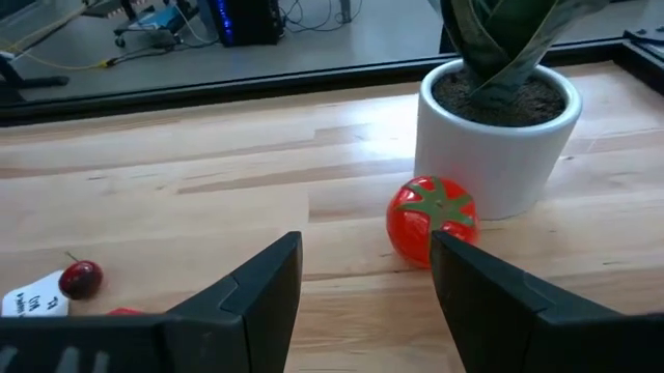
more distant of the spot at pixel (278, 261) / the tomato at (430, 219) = tomato at (430, 219)
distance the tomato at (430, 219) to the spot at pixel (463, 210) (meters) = 0.020
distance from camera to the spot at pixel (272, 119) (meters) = 0.349
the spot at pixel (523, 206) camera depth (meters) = 0.231
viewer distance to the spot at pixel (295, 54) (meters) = 2.459
